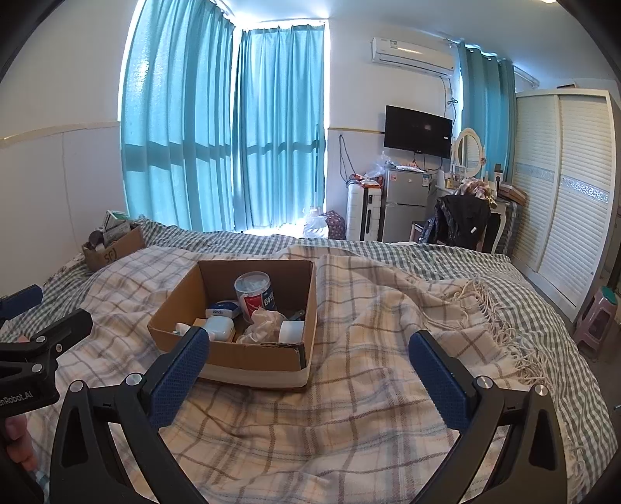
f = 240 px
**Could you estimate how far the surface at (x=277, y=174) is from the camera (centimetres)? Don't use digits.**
two hundred forty-two centimetres

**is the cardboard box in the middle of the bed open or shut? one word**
open

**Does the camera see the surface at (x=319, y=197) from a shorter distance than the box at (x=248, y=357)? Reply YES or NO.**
NO

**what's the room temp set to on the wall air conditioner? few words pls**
can't tell from the photo

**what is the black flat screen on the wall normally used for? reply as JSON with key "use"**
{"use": "watching TV or video"}

